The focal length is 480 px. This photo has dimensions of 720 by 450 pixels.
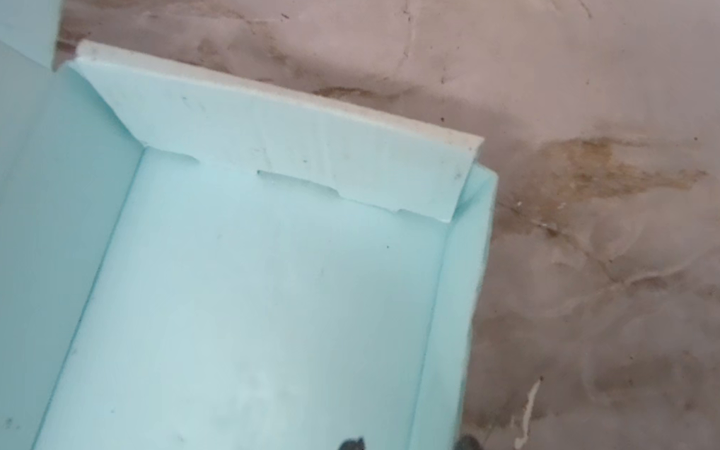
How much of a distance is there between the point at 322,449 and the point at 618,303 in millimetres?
96

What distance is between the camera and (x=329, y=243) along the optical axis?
14.6 cm

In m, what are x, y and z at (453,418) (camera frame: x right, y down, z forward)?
(0.023, 0.043, 0.115)

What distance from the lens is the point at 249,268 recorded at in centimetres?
14.6

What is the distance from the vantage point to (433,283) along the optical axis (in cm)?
14.2

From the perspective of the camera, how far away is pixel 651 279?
14.1 centimetres

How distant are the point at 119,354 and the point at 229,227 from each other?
0.043 m

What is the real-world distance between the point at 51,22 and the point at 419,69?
10.1cm

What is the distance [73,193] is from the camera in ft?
0.442

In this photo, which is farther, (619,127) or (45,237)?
(619,127)

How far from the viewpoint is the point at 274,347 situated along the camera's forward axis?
5.58 inches

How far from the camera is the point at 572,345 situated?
0.139m

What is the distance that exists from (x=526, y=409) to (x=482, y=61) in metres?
0.105

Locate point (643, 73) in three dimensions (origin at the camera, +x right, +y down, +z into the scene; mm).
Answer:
(100, -50, 155)

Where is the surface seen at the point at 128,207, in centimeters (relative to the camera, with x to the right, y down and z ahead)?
(-6.8, -0.6, 15.2)

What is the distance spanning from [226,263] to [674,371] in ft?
0.447

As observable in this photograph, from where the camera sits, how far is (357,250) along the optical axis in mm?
145

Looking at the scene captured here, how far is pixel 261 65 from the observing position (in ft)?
0.531

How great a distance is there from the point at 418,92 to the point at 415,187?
4.0cm
